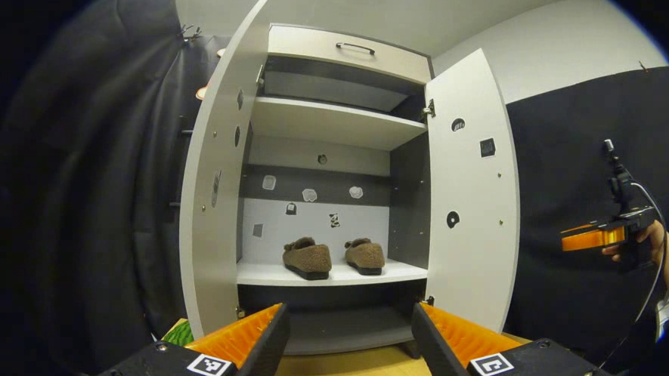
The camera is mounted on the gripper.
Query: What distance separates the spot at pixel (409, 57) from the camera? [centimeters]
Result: Depth: 64.8 cm.
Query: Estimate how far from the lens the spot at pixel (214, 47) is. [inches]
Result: Close to 30.1 in.
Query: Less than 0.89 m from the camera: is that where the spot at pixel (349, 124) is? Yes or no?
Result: yes
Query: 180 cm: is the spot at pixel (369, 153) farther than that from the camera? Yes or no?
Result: no
